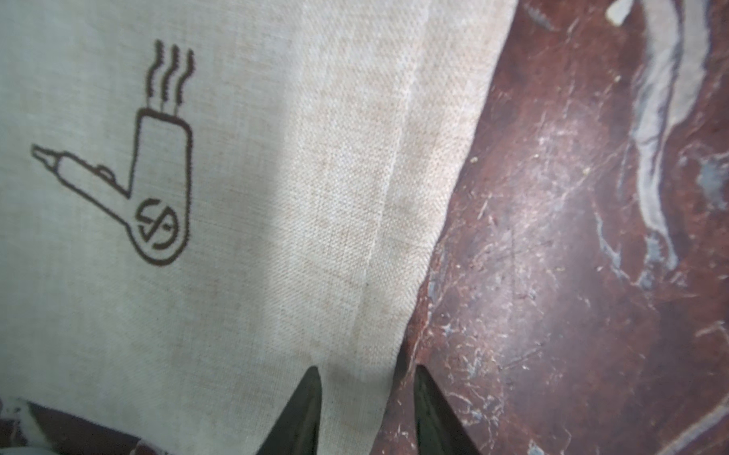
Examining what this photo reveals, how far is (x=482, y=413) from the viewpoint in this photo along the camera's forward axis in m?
0.107

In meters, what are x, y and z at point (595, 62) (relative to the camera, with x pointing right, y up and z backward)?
(0.068, 0.046, -0.079)

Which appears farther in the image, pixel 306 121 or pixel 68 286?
pixel 68 286

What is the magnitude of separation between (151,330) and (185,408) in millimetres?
37

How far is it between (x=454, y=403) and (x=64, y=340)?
170 millimetres

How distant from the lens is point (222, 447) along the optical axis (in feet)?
0.402

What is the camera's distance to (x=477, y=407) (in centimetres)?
10.7

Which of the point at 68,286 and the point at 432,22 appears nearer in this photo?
the point at 432,22

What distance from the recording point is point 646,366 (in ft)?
0.318

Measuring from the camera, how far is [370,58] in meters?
0.084

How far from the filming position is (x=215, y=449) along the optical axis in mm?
123

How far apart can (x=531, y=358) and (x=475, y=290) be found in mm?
33

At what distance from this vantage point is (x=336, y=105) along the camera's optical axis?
8.8 centimetres

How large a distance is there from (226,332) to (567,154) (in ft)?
0.452

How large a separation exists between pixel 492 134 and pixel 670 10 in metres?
0.055

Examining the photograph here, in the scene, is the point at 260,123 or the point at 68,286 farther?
the point at 68,286

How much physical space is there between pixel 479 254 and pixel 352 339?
0.056 metres

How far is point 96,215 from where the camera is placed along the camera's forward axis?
0.106m

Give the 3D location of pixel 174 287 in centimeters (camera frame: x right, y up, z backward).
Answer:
(-7.6, -2.2, -10.8)

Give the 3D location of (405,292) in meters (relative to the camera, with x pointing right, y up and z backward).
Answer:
(0.015, -0.022, -0.098)

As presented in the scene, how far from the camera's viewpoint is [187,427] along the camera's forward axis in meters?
0.122
